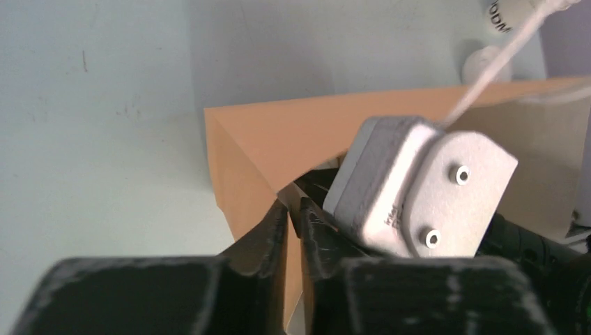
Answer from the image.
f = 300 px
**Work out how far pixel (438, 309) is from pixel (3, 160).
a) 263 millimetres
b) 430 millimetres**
b

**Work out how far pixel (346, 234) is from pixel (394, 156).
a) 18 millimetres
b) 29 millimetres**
b

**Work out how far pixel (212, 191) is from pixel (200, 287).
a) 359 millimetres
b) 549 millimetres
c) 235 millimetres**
a

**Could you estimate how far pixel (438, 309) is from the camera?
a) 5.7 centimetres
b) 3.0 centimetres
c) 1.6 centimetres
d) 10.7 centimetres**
b

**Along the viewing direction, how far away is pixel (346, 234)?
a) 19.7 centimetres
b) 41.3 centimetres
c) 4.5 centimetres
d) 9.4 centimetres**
d

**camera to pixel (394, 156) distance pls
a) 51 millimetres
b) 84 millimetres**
b

